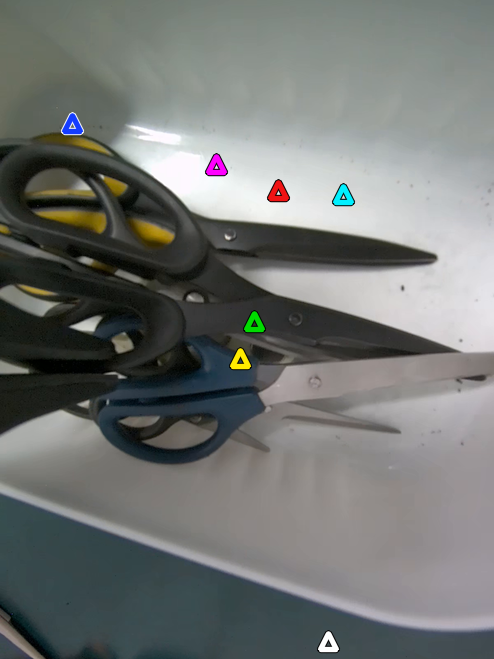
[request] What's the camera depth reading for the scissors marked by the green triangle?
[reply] Estimated at 105mm.
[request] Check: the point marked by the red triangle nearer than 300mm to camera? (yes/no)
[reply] yes
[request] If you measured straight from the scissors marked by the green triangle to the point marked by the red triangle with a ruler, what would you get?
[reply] roughly 59mm
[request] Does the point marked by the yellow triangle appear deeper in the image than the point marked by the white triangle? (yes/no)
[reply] no
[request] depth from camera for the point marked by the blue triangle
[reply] 133mm, roughly.
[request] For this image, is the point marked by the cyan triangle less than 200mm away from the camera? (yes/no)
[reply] yes
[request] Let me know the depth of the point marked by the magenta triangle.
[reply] Roughly 124mm from the viewpoint.
